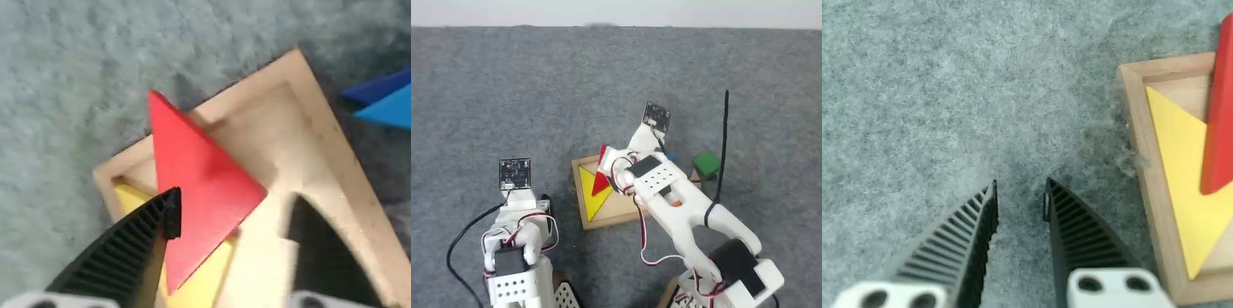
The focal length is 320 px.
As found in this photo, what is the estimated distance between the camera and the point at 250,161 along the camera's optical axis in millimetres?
145

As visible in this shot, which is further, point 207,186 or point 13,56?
point 13,56

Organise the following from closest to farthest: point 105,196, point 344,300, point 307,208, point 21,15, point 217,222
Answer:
point 344,300 < point 307,208 < point 217,222 < point 105,196 < point 21,15

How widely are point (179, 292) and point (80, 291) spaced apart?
0.316 ft

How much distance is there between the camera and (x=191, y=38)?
0.15 metres

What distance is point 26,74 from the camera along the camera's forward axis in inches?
7.84

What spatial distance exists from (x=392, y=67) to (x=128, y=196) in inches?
5.18

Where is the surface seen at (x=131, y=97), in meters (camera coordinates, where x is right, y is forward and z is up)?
(-0.039, 0.170, 0.030)

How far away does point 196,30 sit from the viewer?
5.92 inches

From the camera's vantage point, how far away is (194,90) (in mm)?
155

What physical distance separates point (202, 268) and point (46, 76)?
0.14 metres

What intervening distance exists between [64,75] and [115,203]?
8.2cm

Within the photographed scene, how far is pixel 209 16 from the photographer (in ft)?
0.48

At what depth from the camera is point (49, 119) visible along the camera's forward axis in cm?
19.5

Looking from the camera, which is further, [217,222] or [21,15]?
[21,15]

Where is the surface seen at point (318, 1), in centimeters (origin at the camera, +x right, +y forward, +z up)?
(4.5, 12.7, 6.1)

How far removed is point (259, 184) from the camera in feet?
0.43

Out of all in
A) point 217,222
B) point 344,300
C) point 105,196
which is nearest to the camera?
point 344,300

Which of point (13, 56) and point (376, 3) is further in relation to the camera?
point (13, 56)

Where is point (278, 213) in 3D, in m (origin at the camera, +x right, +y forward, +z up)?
(0.032, 0.143, -0.026)

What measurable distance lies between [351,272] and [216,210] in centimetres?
6.0

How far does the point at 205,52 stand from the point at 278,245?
0.10 metres

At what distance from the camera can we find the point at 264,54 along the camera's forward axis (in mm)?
139
